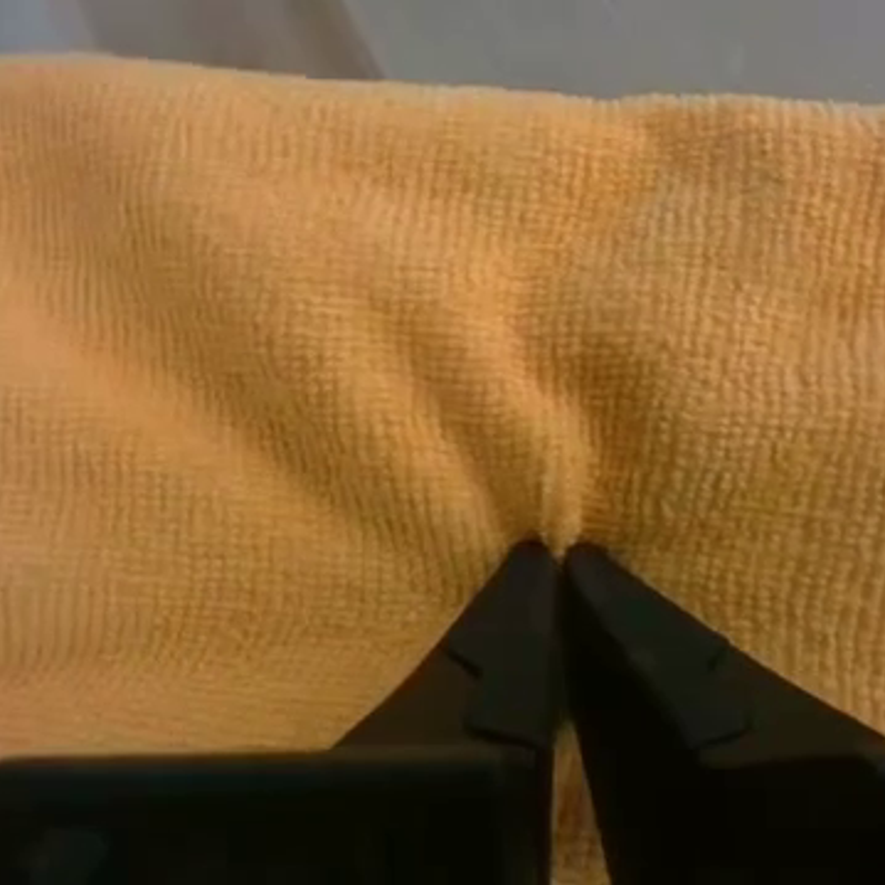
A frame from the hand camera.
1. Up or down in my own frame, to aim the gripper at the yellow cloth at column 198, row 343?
It's up.
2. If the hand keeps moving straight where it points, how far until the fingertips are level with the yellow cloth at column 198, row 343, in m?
About 0.012 m, forward only.
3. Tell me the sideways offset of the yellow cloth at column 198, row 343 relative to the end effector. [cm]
Close to 5.2 cm to the left.
